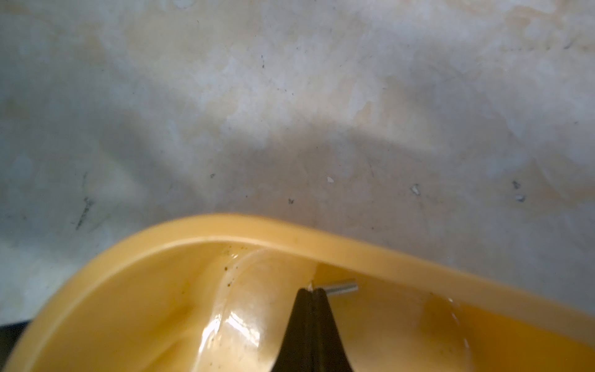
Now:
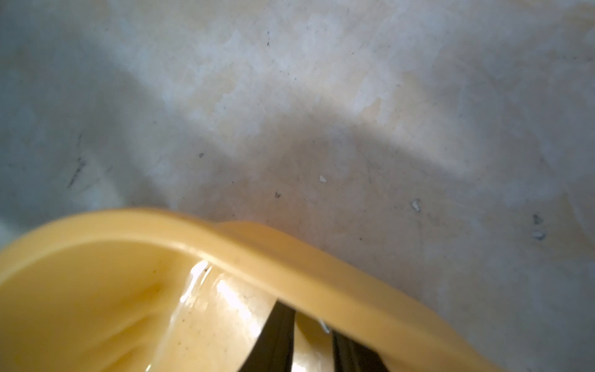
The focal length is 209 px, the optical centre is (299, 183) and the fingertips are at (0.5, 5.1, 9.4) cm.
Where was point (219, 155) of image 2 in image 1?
[230, 173]
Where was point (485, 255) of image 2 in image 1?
[480, 222]
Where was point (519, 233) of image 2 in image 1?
[503, 198]
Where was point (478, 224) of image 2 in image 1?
[470, 196]
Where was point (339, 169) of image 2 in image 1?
[344, 169]
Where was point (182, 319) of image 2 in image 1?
[211, 339]
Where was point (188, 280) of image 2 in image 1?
[213, 298]
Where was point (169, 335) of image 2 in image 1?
[200, 357]
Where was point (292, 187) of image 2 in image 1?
[303, 192]
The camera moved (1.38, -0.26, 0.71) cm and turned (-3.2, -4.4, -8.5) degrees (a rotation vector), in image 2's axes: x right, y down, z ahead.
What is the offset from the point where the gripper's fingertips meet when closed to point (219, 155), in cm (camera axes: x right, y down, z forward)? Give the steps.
Match in image 1: (230, 173)
Lens distortion: small
With the camera's turn undone = (230, 173) rotated by (3.2, 4.4, 8.5) degrees = (250, 153)
Parallax in x = 250 - 219 = 31 px
Pixels from centre = 250 - 299 = -49 px
Depth = (focal length * move right - pixels from centre * move ahead) / parallax = (209 * 1.38 - (-49) * 0.71) / 31 = (288.42 - (-34.79)) / 31 = 323.21 / 31 = 10.4 cm
Right of the camera = (x - centre x) * depth / focal length = (219 - 299) * 10.4 / 209 = -4.0 cm
Down from the camera = (y - centre y) * depth / focal length = (155 - 183) * 10.4 / 209 = -1.4 cm
Offset = (right, down, depth) - fingertips = (-4.0, -1.4, 10.4) - (0.5, 5.1, 9.4) = (-4.5, -6.5, 1.0) cm
Between the fingers? no
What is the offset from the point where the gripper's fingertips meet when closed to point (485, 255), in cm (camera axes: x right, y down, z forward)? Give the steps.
Match in image 1: (480, 222)
Lens distortion: small
With the camera's turn undone = (480, 222) rotated by (3.2, 4.4, 8.5) degrees = (500, 241)
Parallax in x = 500 - 485 = 15 px
Pixels from centre = 500 - 299 = 201 px
Depth = (focal length * move right - pixels from centre * move ahead) / parallax = (209 * 1.38 - 201 * 0.71) / 15 = (288.42 - 142.71) / 15 = 145.71 / 15 = 9.7 cm
Right of the camera: about 8.6 cm
Down from the camera: about 3.1 cm
Offset = (right, down, depth) - fingertips = (8.6, 3.1, 9.7) - (0.5, 5.1, 9.4) = (8.1, -2.0, 0.3) cm
Between the fingers? no
